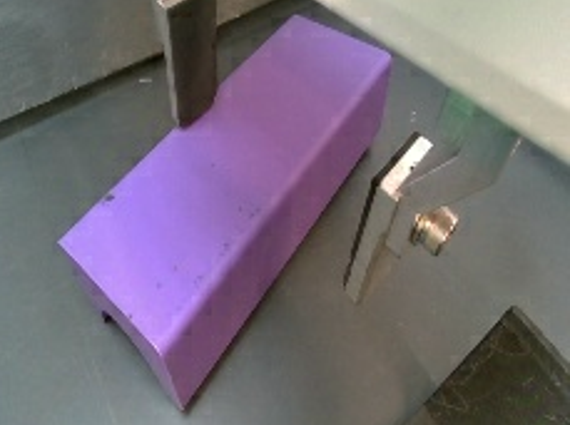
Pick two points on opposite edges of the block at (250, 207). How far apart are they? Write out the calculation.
Physical span ≈ 7.3 cm
Endpoints: (159, 143), (300, 242)
Span in pixels = √((300 − 159)² + (242 − 143)²) = 172 px
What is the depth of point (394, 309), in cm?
17.0
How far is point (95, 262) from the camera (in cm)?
13.6
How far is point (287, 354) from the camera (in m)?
0.161
